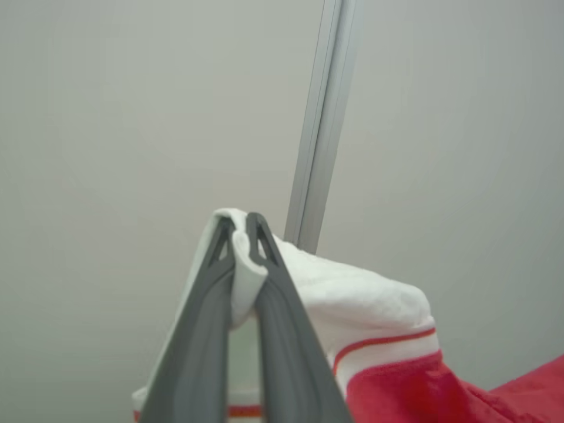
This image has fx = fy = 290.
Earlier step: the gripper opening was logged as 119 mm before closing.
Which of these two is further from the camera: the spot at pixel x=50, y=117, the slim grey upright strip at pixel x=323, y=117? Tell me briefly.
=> Farther: the slim grey upright strip
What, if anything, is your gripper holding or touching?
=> My gripper is pinching a white part of a red and white piece of cloth.
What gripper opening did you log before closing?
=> The gripper opening logged before closing was 119 mm.
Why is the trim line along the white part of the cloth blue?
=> It isn't blue; it's red.
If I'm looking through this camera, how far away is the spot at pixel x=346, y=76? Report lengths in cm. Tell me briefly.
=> 47.9 cm, roughly.
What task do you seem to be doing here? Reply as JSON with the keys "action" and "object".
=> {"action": "gripping and lifting or handling", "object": "red and white cloth item"}
